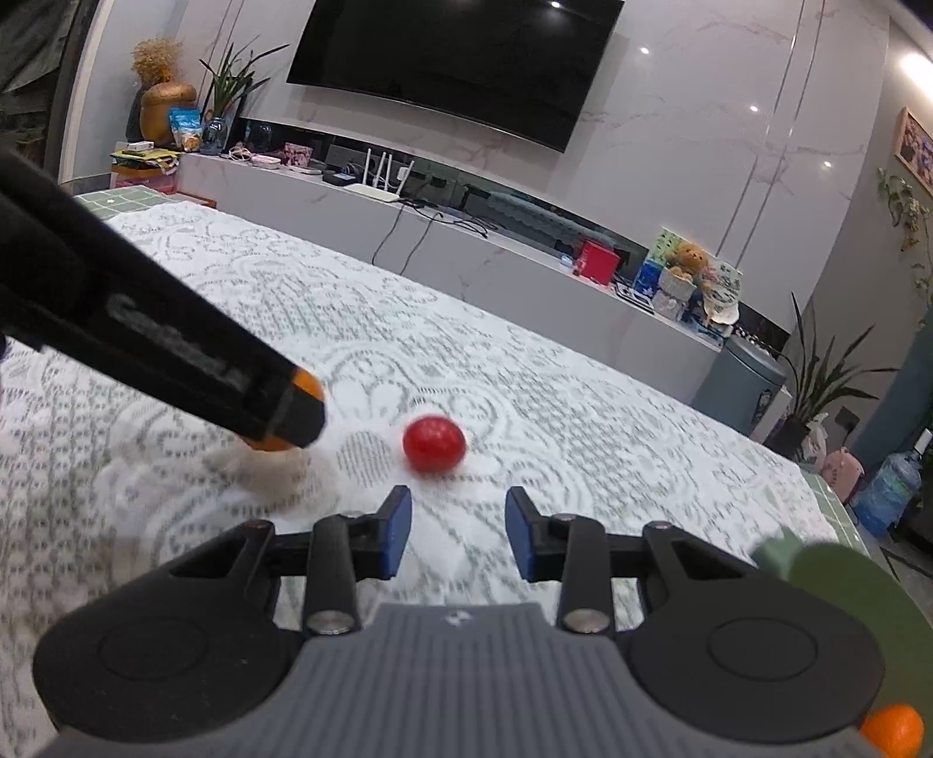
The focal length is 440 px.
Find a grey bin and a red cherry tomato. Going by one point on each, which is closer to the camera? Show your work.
Grey bin: at (743, 380), depth ≈ 117.0 cm
Red cherry tomato: at (432, 443), depth ≈ 21.2 cm
Comparison: 21.2 < 117.0
Closer to the camera: red cherry tomato
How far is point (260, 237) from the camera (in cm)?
44.9
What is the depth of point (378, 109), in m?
1.506
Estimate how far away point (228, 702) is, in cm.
3.6
